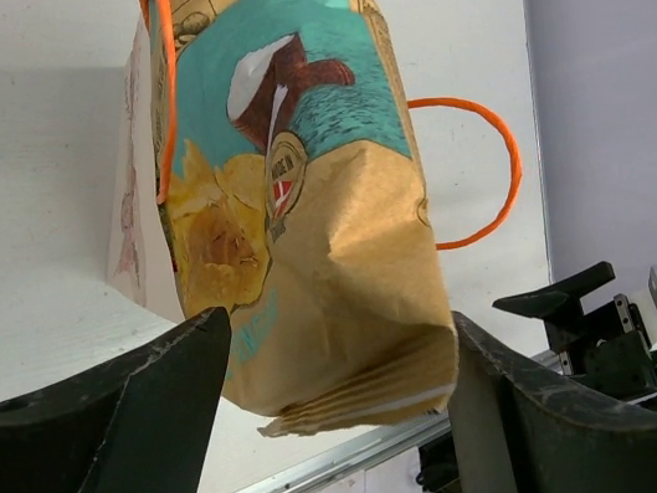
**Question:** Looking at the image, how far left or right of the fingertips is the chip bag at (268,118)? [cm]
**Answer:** 1.6 cm left.

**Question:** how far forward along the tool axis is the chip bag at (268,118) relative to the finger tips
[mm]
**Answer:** 30 mm.

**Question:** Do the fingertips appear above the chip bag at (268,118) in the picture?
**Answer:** No.

